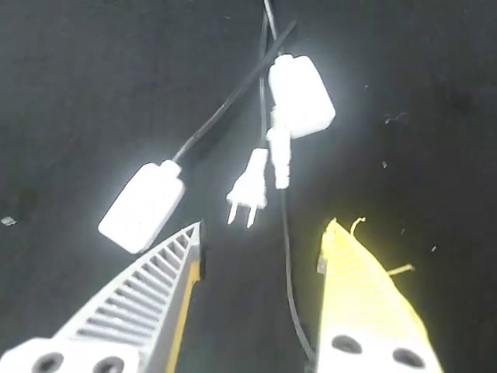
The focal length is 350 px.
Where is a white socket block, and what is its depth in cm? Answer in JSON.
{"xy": [141, 205], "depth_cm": 20.7}
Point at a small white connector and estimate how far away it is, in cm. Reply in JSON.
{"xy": [279, 151], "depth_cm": 23.1}
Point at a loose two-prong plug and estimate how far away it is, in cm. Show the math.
Position in the image: (250, 189)
Edge pixels: (233, 186), (266, 188)
Size in pixels = sqrt((266 - 233)**2 + (188 - 186)**2) = 33 px
Actual size ~ 2.1 cm
Depth = focal length * actual size / size in pixels = 350 * 2.1 / 33 = 22.3 cm
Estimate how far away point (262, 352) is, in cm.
21.5
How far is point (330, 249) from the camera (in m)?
0.111
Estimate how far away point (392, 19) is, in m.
0.256
